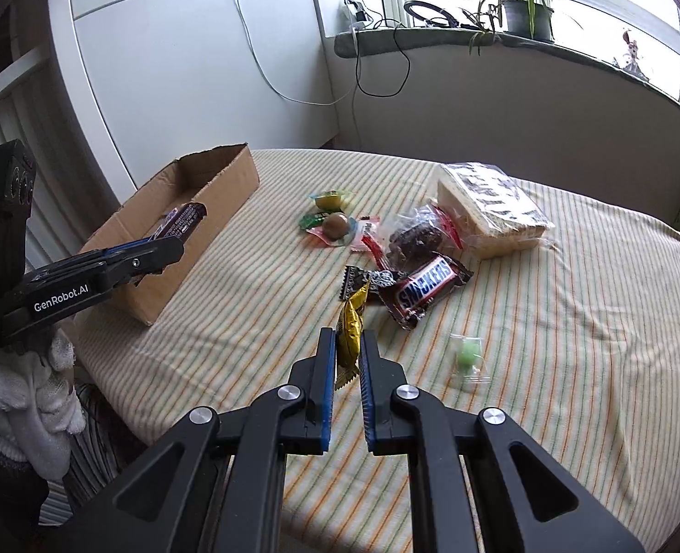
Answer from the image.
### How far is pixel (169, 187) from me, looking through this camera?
The depth is 387 mm.

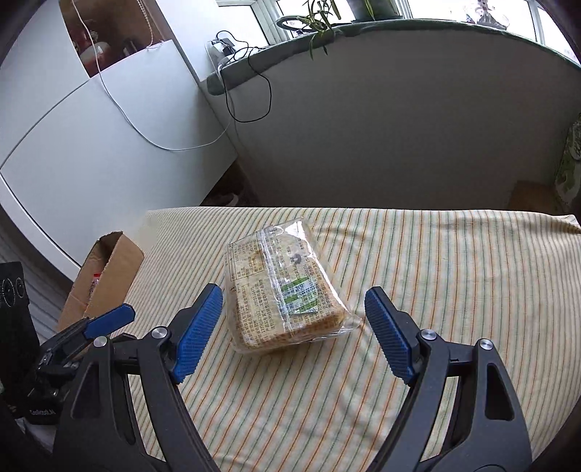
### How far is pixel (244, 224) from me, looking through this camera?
The depth is 294 mm.

